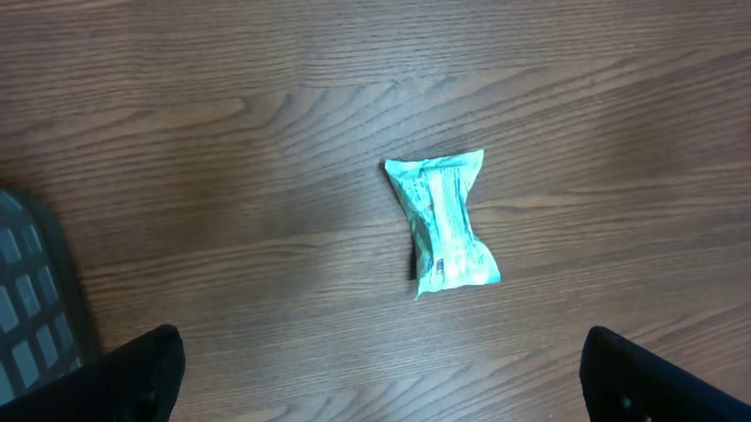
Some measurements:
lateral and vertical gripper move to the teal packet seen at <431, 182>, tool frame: right: 4.8 centimeters / down: 5.2 centimeters
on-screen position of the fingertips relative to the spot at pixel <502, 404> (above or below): above
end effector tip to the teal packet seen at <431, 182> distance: 25.3 centimeters
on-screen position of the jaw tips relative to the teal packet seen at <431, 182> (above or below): below
